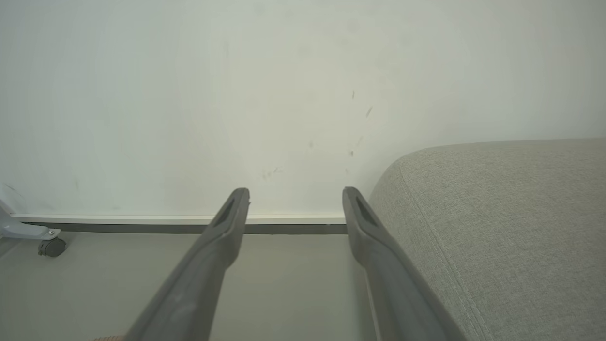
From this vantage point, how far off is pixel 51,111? around 0.53 m
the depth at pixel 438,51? around 0.41 m
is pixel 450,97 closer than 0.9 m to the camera yes
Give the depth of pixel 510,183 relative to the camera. around 0.24 m
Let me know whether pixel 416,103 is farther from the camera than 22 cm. yes
